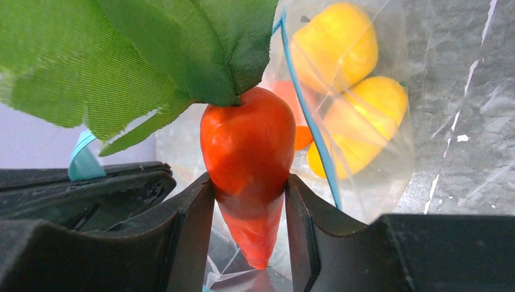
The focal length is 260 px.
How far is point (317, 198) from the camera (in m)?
0.102
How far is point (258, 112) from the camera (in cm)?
10.4
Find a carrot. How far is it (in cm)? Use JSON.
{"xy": [247, 131], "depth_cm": 10.3}
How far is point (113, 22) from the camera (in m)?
0.068
